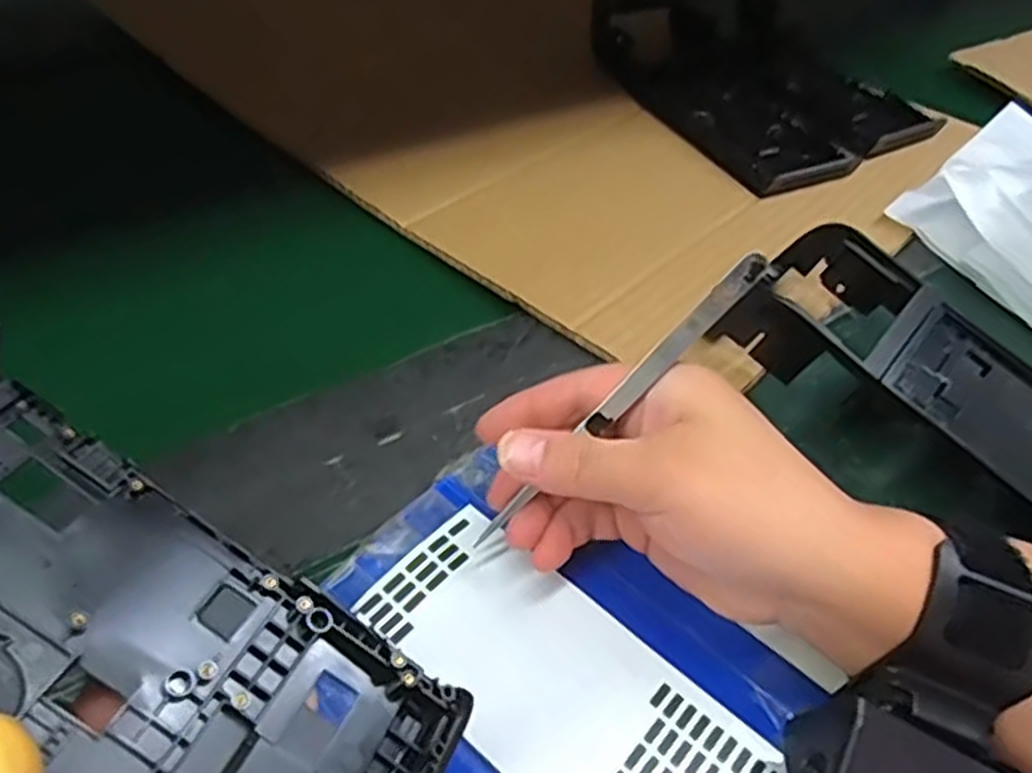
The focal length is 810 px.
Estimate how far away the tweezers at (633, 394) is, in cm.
27.1
